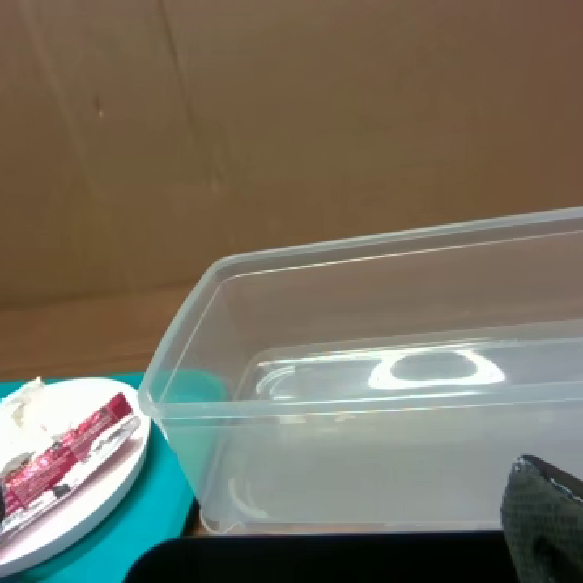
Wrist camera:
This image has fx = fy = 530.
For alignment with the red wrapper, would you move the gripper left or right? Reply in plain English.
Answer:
Pretty sure it's left.
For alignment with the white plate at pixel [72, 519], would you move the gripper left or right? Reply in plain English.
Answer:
Pretty sure it's left.
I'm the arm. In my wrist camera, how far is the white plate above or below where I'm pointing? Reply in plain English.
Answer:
Go 20.6 centimeters down.
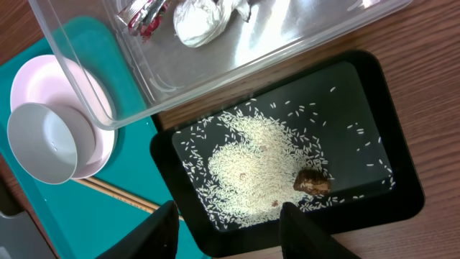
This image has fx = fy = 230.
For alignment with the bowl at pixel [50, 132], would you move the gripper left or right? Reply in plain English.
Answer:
Pretty sure it's left.
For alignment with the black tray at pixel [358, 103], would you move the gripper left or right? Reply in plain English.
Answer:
Pretty sure it's right.
